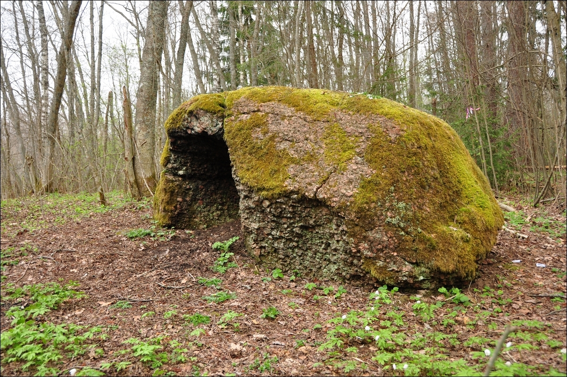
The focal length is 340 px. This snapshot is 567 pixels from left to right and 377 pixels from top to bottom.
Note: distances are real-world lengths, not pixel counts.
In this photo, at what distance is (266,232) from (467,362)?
2.75 meters

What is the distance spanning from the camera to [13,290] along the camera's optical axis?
3.54 m

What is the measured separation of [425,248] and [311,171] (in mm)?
1640

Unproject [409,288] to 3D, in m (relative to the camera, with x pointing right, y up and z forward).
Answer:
(1.46, -1.16, 3.91)

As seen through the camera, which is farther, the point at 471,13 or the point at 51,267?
the point at 471,13

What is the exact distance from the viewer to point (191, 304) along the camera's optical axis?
3.87 meters

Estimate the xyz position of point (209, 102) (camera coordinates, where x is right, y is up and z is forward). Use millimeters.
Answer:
(-1126, 1301, 5094)

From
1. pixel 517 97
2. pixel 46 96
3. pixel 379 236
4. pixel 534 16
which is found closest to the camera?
pixel 379 236

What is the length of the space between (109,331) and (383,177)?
3.36m

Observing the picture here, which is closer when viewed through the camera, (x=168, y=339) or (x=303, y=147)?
(x=168, y=339)

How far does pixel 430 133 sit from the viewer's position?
4582 mm

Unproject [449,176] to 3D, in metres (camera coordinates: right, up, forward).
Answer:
(2.21, 0.16, 4.47)

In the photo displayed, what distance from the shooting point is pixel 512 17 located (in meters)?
7.55

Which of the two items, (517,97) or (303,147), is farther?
(517,97)

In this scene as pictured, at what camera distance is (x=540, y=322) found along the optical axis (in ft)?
9.63

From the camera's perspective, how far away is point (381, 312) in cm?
358

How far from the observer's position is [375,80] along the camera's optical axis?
9.08m

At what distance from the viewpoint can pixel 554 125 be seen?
5.93 meters

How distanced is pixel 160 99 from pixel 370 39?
31.0 feet

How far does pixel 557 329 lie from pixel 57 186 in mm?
12331

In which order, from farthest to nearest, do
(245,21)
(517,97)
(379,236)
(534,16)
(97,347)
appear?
(245,21) > (517,97) > (534,16) > (379,236) > (97,347)

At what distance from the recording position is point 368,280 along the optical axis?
13.3ft

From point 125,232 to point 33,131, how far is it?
7.68 m
